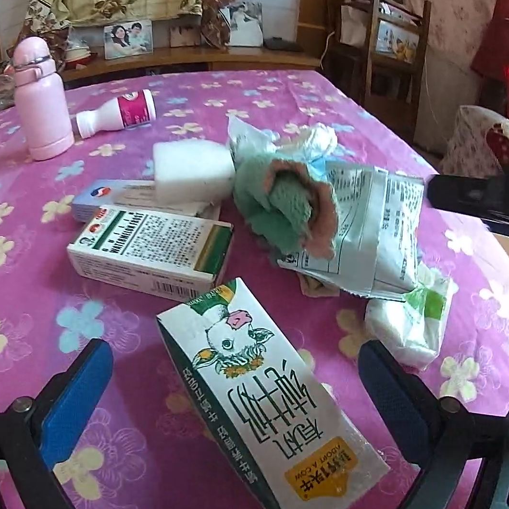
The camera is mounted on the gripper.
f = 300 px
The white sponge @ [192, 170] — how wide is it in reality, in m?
0.056 m.
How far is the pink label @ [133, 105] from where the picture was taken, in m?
0.339 m.
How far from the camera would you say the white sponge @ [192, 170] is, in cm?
19.6 cm.
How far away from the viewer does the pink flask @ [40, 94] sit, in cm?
25.7 cm.
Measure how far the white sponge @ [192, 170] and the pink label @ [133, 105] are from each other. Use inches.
9.0 in.
